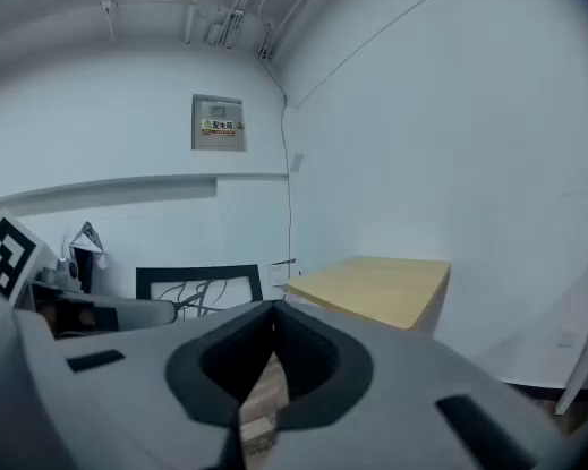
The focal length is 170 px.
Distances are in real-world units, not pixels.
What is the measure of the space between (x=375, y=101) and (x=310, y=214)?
979 millimetres

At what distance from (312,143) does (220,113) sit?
850 millimetres

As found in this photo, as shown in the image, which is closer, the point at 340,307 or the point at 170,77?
the point at 340,307

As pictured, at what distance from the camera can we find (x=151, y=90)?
2.671ft

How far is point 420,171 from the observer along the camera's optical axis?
0.74 m

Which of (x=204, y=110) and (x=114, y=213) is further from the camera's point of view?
(x=204, y=110)

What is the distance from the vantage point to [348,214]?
117.2cm

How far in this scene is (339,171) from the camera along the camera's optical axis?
1.17 meters

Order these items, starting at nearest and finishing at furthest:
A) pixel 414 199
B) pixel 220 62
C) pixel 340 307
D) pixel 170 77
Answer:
1. pixel 340 307
2. pixel 414 199
3. pixel 170 77
4. pixel 220 62

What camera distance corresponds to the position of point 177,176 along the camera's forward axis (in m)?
1.02

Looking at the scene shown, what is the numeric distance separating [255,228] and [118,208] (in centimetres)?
109.8

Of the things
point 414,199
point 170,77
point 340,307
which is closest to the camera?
point 340,307

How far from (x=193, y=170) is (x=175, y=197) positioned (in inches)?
10.40

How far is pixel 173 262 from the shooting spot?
110.7cm

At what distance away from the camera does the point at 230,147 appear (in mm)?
1242

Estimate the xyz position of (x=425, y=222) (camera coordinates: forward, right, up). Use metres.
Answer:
(0.775, 0.672, 0.050)

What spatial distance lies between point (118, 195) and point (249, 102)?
4.552 feet

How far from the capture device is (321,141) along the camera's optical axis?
123.4 cm

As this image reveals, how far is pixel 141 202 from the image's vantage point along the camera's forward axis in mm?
969

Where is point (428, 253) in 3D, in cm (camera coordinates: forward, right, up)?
(78.3, 69.7, -10.5)

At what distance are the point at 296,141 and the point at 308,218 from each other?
0.71 meters

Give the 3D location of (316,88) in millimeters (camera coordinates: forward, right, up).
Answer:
(1124, 218, 1188)
